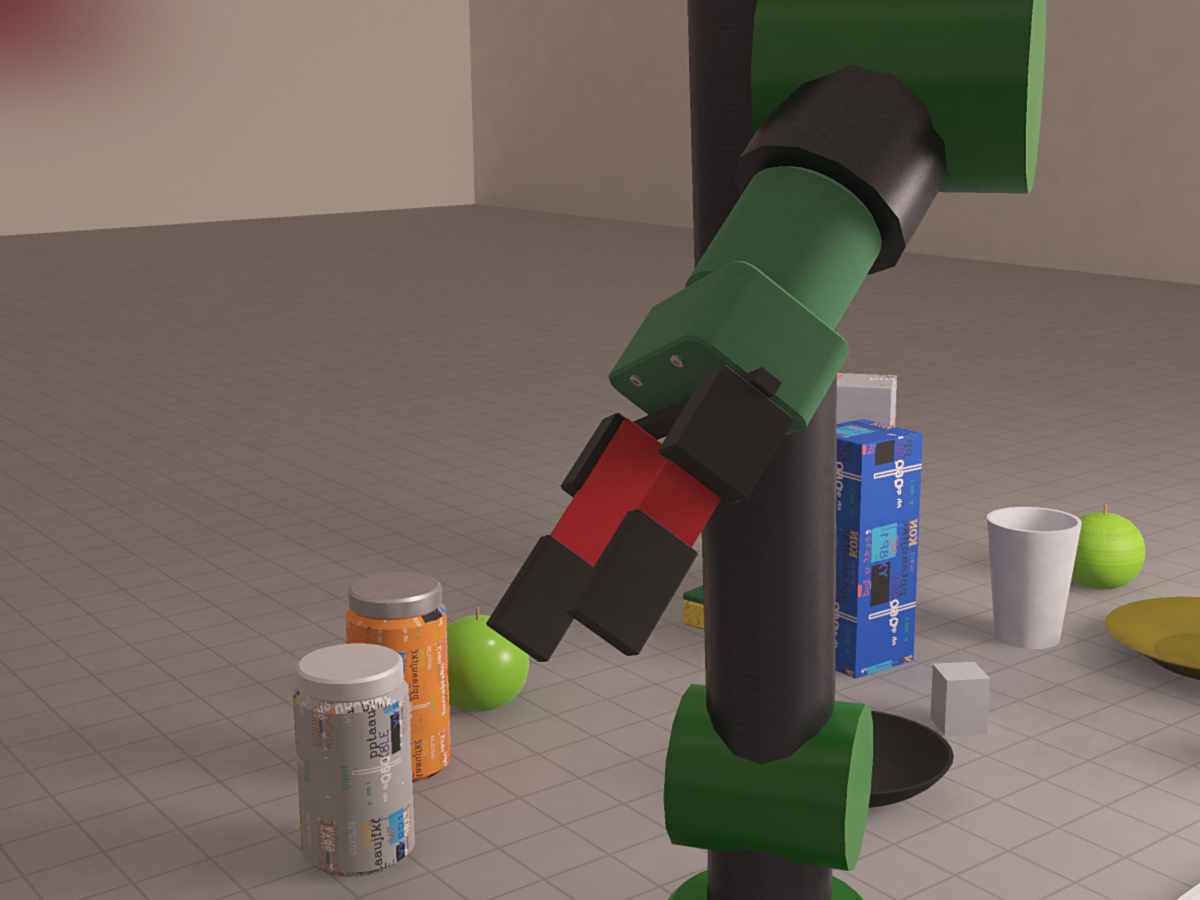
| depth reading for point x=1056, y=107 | 3.8 metres |
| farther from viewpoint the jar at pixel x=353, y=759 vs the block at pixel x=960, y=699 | the block |
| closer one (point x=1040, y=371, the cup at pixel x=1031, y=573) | the cup at pixel x=1031, y=573 |
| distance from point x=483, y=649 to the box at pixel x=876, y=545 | 0.3 metres |
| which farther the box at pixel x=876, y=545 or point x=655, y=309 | the box at pixel x=876, y=545 |
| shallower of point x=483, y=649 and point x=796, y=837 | point x=796, y=837 |
